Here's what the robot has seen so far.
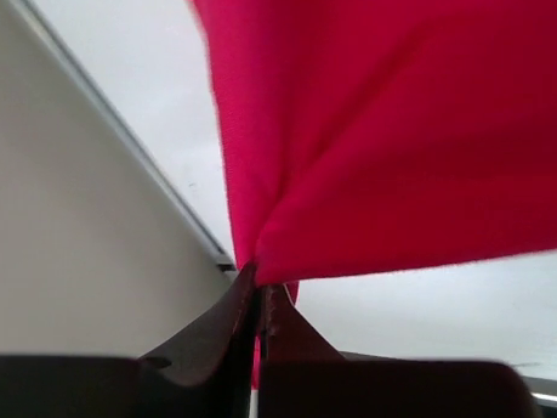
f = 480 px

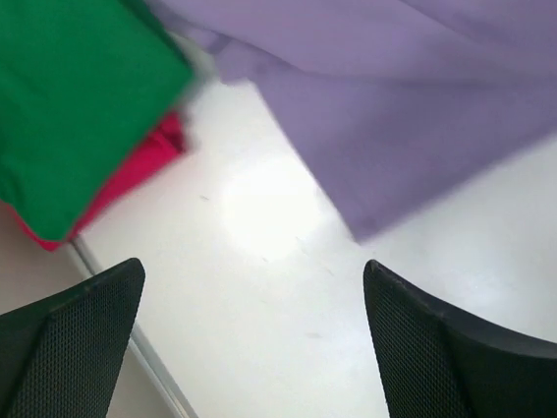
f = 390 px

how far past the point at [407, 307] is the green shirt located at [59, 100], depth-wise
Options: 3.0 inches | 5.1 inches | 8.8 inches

8.8 inches

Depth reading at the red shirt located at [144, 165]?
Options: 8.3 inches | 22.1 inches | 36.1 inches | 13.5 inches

13.5 inches

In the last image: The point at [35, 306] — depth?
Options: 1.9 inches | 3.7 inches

3.7 inches

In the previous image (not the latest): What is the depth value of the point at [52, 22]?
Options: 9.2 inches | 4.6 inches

9.2 inches

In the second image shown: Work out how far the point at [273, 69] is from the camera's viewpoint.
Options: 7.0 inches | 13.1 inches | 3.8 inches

13.1 inches

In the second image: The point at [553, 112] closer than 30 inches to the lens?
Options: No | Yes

Yes

